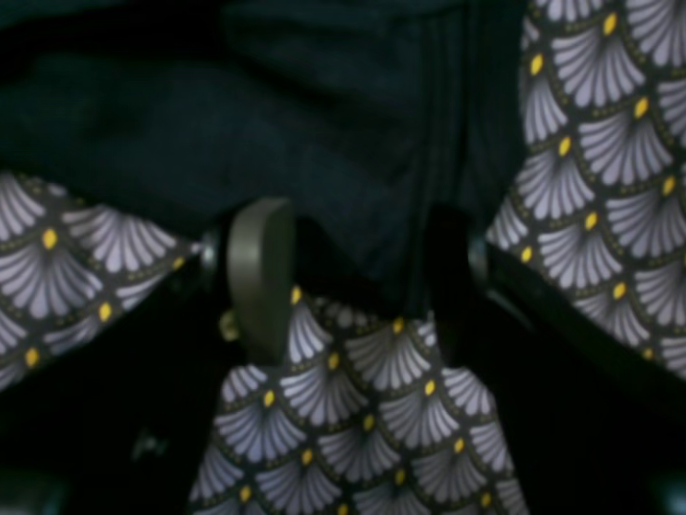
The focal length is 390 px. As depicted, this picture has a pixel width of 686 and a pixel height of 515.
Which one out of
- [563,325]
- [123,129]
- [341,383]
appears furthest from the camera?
[341,383]

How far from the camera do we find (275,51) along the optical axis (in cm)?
11.5

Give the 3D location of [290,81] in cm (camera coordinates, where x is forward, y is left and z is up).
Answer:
(11.8, 1.6, 5.3)

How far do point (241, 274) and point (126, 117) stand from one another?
0.242ft

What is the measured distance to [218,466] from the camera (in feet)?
0.477

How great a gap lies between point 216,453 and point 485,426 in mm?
103

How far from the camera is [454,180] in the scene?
12.9 centimetres

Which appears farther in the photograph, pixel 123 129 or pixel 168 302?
pixel 123 129

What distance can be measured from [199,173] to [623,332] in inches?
6.43

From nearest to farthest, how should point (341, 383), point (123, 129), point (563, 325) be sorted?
1. point (563, 325)
2. point (123, 129)
3. point (341, 383)

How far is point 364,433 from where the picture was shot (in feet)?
0.490

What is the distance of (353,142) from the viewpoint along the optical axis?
4.94 inches

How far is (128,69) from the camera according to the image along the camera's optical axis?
115 millimetres

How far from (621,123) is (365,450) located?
0.495ft

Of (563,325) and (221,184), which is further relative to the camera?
(221,184)

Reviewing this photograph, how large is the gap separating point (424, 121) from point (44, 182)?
0.119 meters

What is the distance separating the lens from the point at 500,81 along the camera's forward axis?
0.127 metres

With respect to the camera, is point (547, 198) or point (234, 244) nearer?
point (234, 244)

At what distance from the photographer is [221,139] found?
0.402ft

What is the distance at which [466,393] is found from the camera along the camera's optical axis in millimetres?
150

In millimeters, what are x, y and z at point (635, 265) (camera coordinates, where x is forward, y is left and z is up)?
(141, -109, -3)

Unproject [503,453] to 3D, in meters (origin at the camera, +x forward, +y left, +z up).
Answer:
(0.156, -0.065, -0.080)

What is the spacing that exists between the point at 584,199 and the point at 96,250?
16.7 cm
